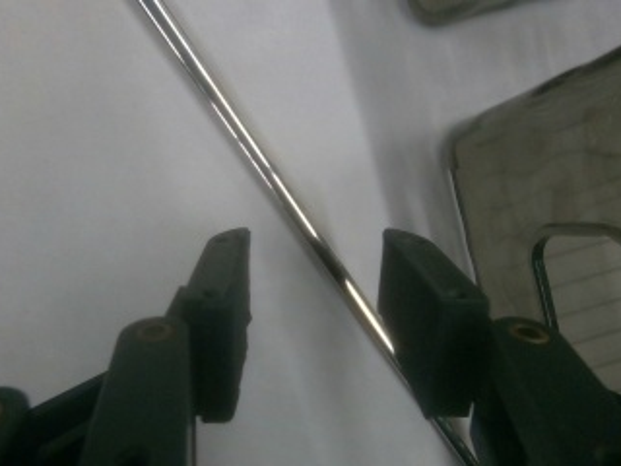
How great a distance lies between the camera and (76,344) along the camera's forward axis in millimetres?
120

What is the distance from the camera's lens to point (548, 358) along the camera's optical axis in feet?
0.214

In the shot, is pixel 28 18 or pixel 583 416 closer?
pixel 583 416

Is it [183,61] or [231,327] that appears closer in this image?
[231,327]

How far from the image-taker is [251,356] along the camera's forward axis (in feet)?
0.427

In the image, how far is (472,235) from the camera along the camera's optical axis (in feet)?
0.444

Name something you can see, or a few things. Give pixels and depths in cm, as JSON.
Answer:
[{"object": "metal rod", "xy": [274, 185], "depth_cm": 13.0}]

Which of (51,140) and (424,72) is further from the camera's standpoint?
(424,72)

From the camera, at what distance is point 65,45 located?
0.117 m

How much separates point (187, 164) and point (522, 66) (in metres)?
0.114

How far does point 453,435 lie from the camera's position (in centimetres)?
14.3

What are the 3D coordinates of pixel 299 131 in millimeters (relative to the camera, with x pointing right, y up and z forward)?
(-4, 32, 131)

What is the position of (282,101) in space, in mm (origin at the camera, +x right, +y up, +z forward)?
(-9, 40, 130)

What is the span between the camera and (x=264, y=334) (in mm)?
131

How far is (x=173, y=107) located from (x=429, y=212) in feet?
0.284

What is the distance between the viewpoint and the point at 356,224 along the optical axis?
13.5cm

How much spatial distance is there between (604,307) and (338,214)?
0.318 feet

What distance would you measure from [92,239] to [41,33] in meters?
0.061
